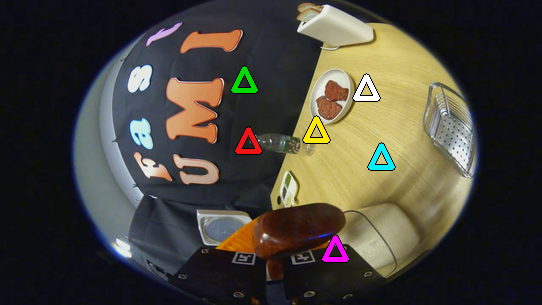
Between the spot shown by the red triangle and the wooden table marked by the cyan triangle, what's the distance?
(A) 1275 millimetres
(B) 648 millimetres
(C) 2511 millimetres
B
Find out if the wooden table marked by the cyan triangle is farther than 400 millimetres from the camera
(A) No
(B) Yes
A
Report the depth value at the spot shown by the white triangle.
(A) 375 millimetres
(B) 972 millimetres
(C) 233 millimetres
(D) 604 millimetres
C
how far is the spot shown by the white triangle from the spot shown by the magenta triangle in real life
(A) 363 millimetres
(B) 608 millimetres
A
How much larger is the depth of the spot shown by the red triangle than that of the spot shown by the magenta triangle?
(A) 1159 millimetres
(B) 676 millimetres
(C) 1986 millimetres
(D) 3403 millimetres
B
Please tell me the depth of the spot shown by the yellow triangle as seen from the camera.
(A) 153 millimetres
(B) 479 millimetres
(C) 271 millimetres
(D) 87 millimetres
B
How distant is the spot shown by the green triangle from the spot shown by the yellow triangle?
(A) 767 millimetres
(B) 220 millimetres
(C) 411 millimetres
C
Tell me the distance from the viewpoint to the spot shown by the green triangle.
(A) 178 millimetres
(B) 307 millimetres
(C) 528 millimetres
C
